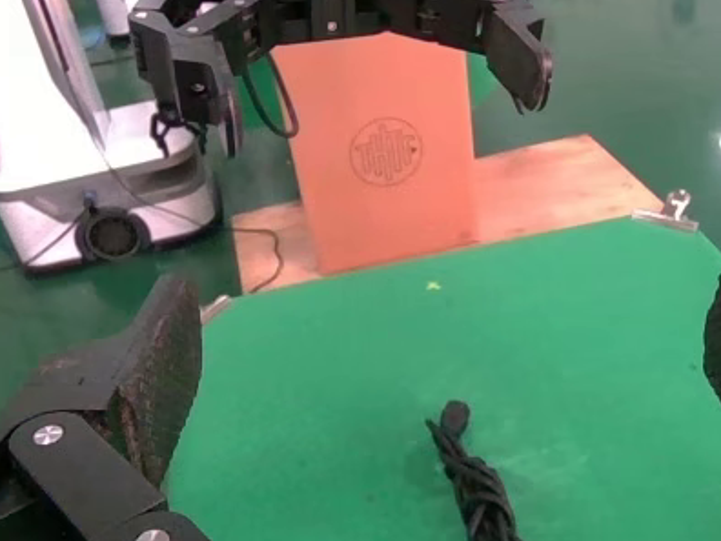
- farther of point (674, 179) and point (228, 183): point (228, 183)
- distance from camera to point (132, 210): 1.8 meters
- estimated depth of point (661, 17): 2.3 meters
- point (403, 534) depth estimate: 0.6 meters
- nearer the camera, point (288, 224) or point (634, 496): point (634, 496)
